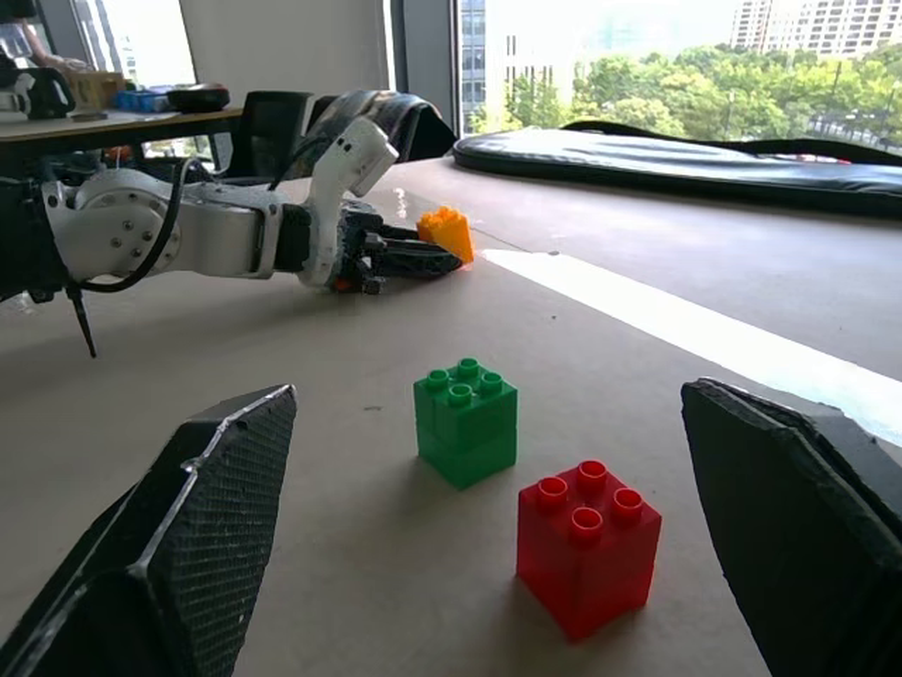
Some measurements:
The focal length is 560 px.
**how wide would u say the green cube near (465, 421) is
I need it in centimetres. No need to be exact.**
approx. 4 cm

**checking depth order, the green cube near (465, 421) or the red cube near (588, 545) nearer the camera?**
the red cube

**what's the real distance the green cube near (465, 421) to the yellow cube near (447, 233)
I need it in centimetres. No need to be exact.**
approx. 24 cm

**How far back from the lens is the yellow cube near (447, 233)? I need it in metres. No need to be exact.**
approx. 0.43 m

